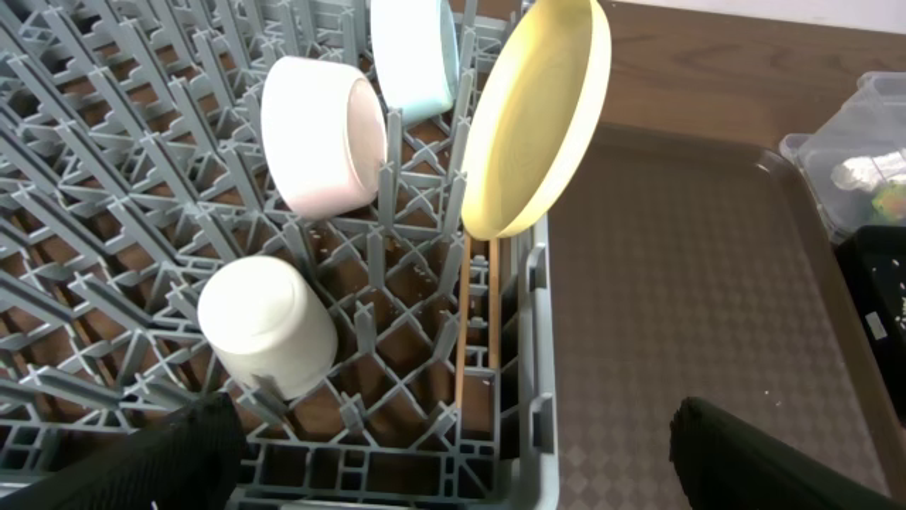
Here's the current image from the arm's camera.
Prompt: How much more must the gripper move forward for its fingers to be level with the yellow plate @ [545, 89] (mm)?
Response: ~290 millimeters

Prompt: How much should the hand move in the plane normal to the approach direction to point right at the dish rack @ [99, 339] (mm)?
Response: 256 millimeters left and 126 millimeters down

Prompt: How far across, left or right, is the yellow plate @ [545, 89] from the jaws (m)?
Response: 0.066 meters right

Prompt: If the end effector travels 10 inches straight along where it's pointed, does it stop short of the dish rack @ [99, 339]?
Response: no

